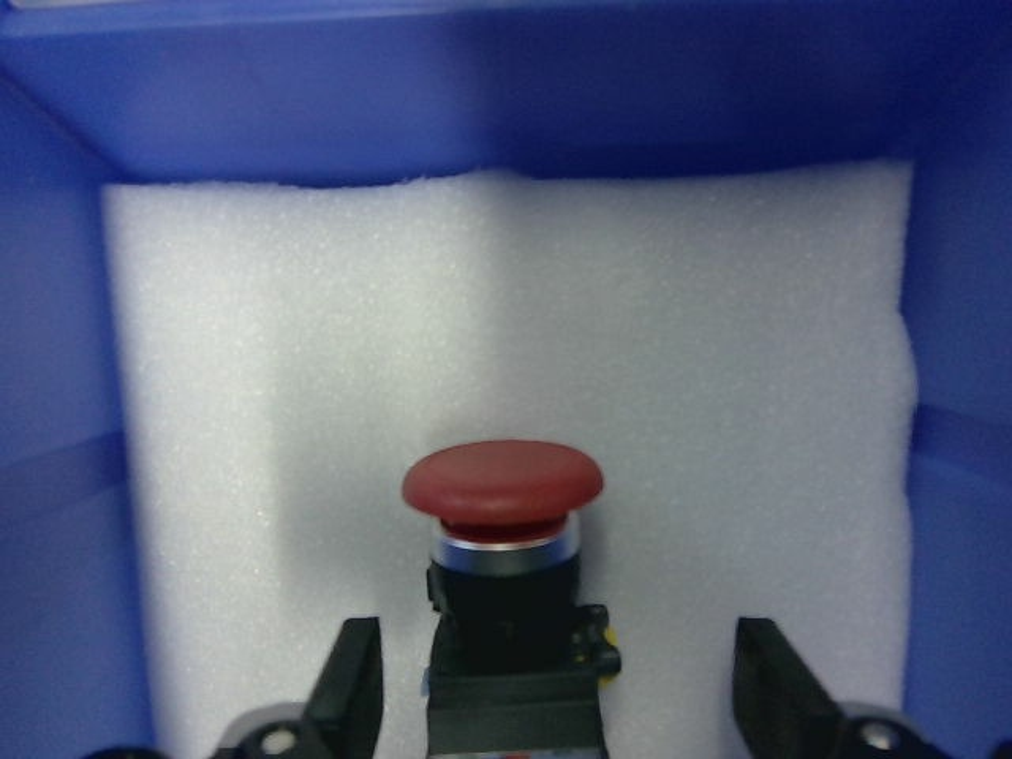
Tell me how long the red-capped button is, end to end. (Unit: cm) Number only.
3.7

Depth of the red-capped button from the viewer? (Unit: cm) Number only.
13.1

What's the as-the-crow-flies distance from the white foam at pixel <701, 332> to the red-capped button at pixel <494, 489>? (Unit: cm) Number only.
6.0

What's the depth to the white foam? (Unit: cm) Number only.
15.8

